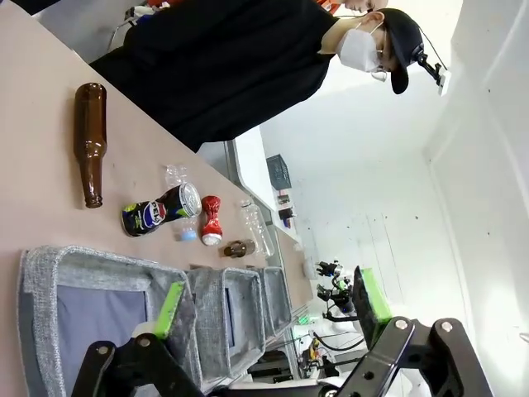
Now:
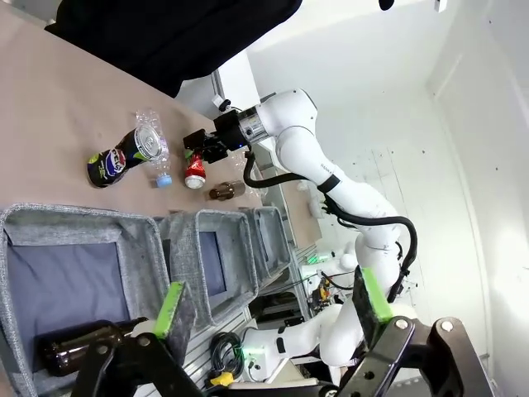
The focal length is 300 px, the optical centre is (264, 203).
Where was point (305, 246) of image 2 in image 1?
[298, 306]
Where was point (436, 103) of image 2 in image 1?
[432, 170]
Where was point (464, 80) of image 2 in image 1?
[460, 148]
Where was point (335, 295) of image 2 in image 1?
[324, 356]
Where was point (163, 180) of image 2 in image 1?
[187, 235]
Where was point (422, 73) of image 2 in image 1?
[420, 140]
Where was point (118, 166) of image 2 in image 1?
[157, 219]
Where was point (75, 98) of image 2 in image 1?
[115, 143]
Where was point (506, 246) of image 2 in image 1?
[495, 308]
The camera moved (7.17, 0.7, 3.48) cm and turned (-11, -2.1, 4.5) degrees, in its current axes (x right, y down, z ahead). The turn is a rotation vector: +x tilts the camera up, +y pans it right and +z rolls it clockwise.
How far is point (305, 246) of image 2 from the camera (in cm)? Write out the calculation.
Match in image 1: (298, 306)
Lens distortion: small
With the camera's turn undone = (298, 306) rotated by (11, 2.1, -4.5) degrees = (313, 242)
Shift in x = 313 - 305 = 8 px, too small to triangulate
Estimated depth: about 224.8 cm
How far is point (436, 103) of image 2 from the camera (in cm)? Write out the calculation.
Match in image 1: (432, 170)
Lens distortion: too large to triangulate
Estimated depth: about 306.0 cm
